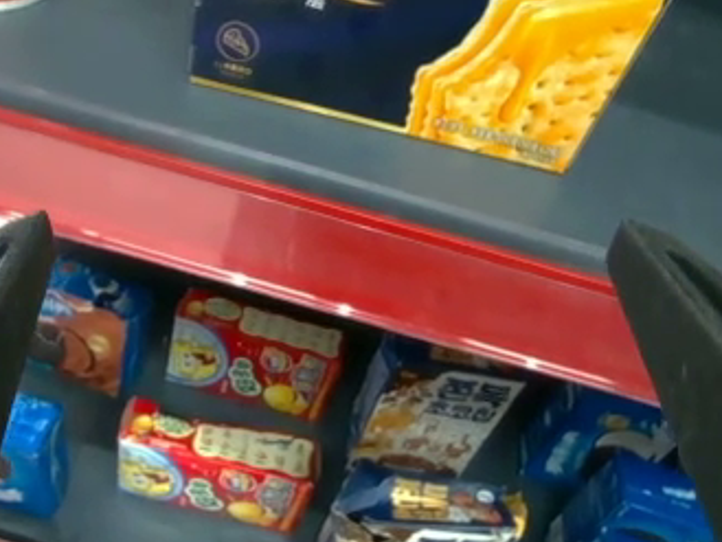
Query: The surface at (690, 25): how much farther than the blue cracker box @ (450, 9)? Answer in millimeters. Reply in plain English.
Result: About 211 millimetres further away.
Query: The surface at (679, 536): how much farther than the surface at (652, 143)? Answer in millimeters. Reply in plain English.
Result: About 169 millimetres further away.
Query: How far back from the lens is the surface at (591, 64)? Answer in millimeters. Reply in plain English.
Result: Roughly 261 millimetres from the viewpoint.
